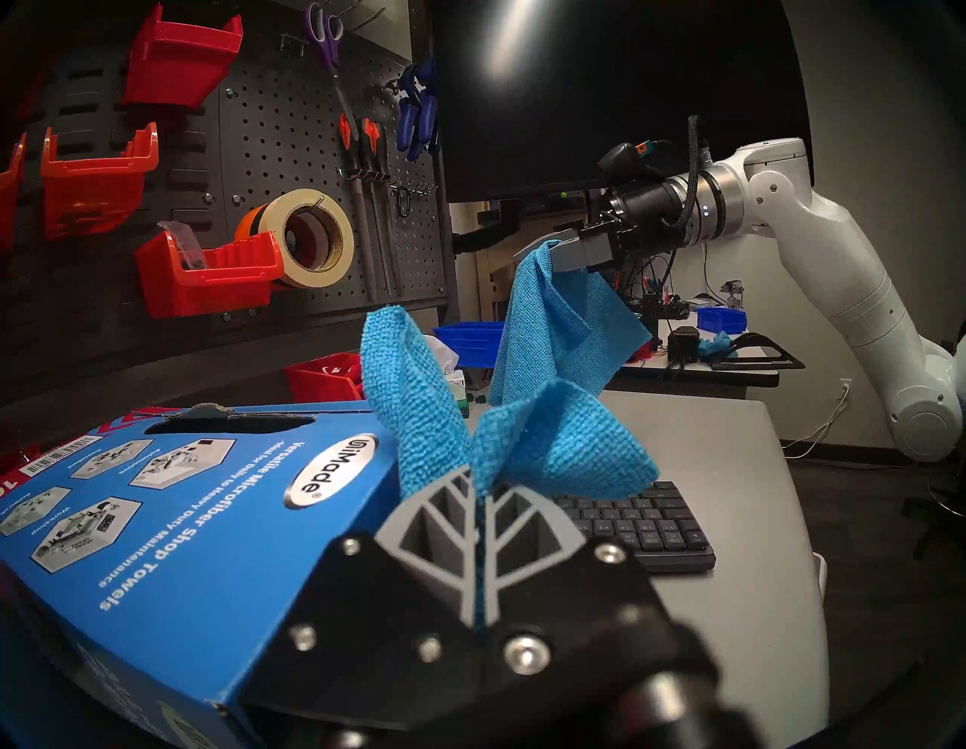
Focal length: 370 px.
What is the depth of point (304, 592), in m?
0.07
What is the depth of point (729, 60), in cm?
44.4
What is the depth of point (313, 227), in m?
0.46
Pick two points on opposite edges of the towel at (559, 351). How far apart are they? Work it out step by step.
Real size: about 13.1 cm
Edge pixels: (508, 305), (601, 390)
Size in the image = sqrt((601 - 508)^2 + (390 - 305)^2) = 126 px
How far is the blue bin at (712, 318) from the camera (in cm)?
130.6
